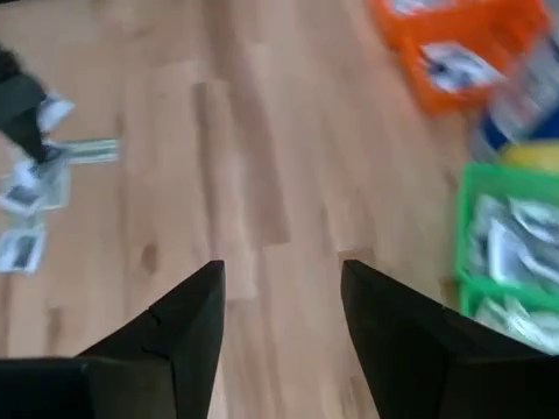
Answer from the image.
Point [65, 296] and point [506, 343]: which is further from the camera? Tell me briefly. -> Point [65, 296] is farther.
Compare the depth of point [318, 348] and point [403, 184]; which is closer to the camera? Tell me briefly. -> point [318, 348]
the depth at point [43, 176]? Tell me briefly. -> About 17.0 inches from the camera.
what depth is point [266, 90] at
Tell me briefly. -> Around 18.5 inches.
